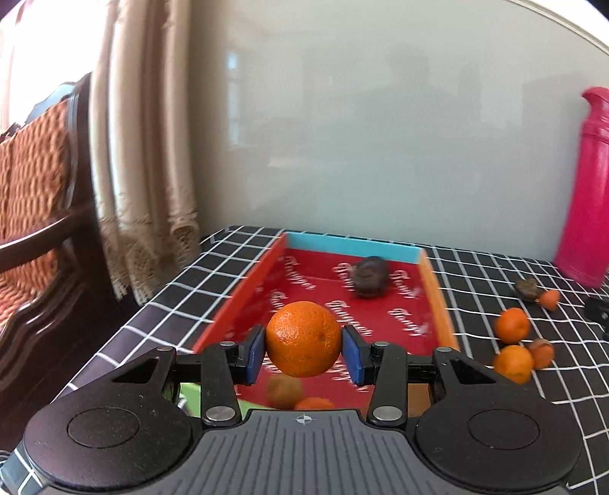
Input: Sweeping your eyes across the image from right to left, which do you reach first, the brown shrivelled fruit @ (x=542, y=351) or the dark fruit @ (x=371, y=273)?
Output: the brown shrivelled fruit
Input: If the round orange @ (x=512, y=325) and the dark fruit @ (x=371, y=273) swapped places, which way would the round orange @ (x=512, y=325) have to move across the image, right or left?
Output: left
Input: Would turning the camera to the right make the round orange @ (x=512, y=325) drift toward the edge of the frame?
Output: no
